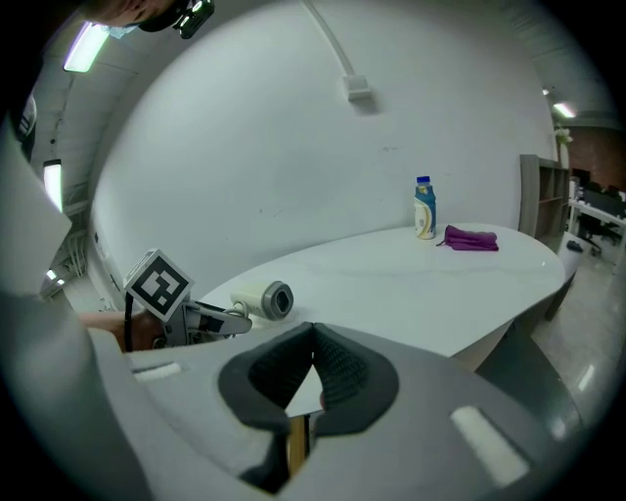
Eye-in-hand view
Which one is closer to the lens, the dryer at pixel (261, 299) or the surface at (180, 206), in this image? the dryer at pixel (261, 299)
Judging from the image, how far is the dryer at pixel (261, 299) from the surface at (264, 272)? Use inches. about 13 inches
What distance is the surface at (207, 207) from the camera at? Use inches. about 26 inches
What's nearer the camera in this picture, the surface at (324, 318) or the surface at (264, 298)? the surface at (264, 298)
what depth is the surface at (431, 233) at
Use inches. about 16 inches
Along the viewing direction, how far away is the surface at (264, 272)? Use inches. about 22 inches
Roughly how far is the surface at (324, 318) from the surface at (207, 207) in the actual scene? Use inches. about 30 inches
